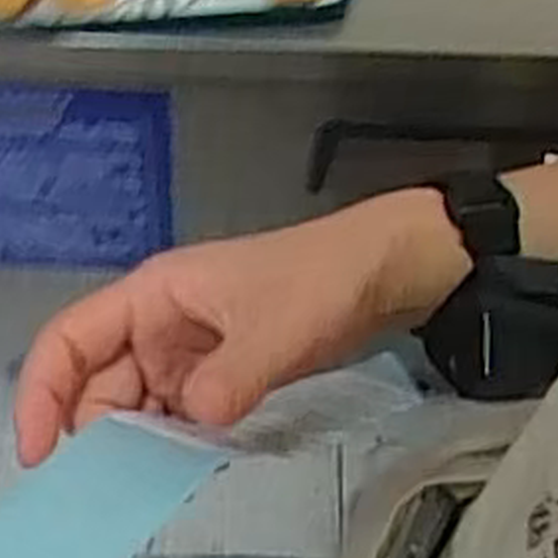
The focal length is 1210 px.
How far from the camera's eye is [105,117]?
2.583ft

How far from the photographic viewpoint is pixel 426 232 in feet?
1.428

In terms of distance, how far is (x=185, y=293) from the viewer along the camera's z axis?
39.4cm

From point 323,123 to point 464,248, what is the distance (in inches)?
14.11

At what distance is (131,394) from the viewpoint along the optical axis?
0.405 meters

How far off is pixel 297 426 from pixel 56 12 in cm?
33.1

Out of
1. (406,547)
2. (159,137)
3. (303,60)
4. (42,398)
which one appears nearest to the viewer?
(42,398)

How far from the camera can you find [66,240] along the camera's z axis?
960mm

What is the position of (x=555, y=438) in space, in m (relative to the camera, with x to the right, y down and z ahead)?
(0.088, 0.050, 0.398)

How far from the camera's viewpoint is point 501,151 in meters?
0.830

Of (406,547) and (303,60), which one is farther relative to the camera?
(303,60)

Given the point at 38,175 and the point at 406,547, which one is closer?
the point at 406,547

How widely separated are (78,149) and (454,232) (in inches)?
17.30

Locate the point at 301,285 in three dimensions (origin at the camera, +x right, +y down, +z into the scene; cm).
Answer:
(0.7, 0.2, 39.6)

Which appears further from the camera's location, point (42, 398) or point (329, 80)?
point (329, 80)

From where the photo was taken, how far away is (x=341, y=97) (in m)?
0.752

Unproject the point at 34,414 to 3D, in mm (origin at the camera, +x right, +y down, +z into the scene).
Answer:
(-75, 41, 372)

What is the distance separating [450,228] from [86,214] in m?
0.521

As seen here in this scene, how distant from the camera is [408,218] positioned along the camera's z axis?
43.9 cm

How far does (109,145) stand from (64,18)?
0.503 feet

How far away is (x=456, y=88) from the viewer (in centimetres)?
74.5

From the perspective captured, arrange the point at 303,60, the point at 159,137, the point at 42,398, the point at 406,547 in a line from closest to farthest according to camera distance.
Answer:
the point at 42,398 < the point at 406,547 < the point at 303,60 < the point at 159,137

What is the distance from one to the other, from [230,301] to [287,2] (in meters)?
0.347
